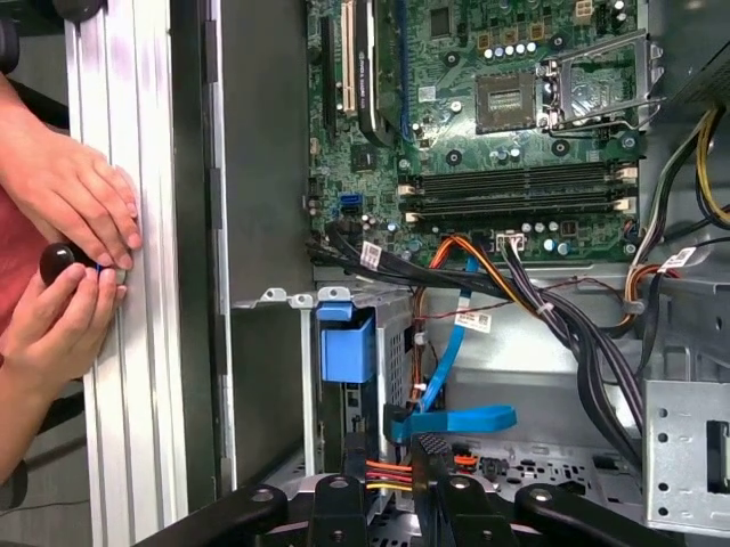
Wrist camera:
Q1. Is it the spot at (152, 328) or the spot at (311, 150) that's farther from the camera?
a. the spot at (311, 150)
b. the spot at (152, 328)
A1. b

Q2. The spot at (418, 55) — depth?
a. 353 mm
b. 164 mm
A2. a

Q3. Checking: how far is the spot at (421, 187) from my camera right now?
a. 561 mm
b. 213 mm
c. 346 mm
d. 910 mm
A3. c

